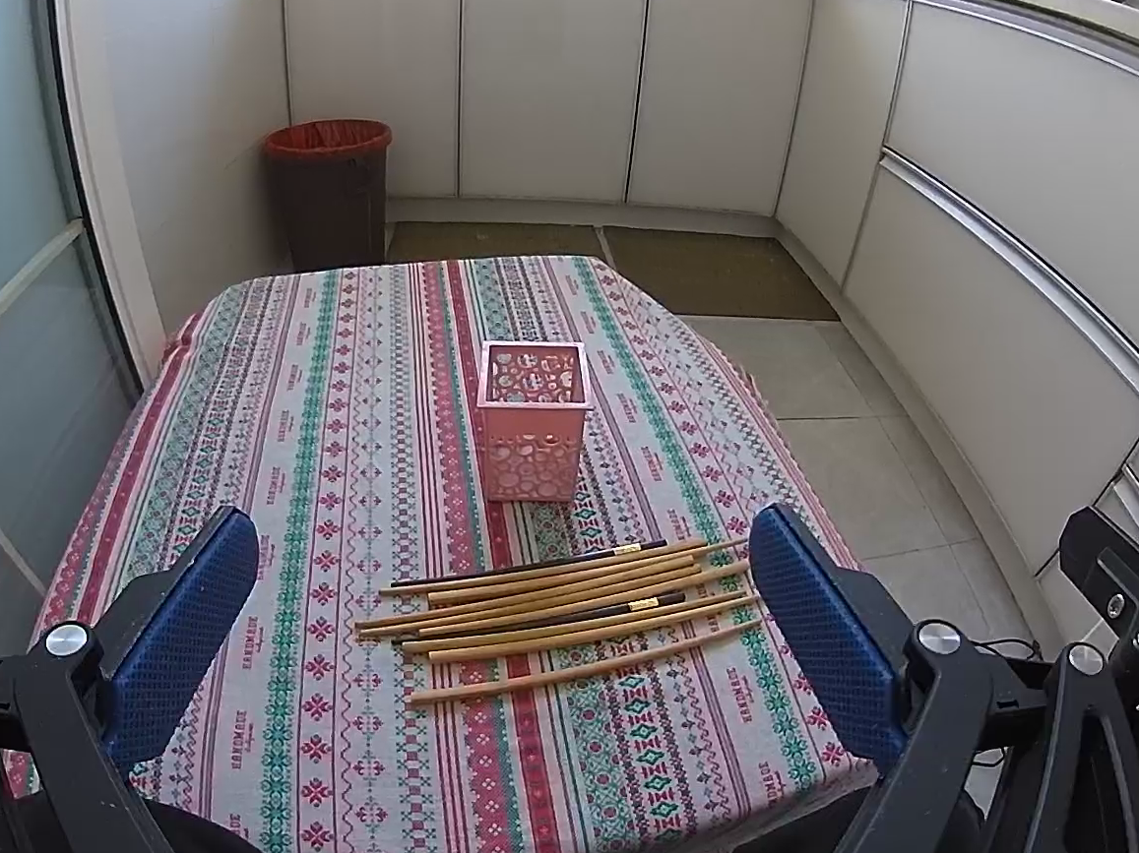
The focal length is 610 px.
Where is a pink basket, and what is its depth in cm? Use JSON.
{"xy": [532, 383], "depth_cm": 46.5}
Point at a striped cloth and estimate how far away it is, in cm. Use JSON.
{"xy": [312, 400], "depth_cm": 53.9}
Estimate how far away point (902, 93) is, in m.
0.848
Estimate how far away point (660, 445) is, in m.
0.510
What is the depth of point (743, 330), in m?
1.146
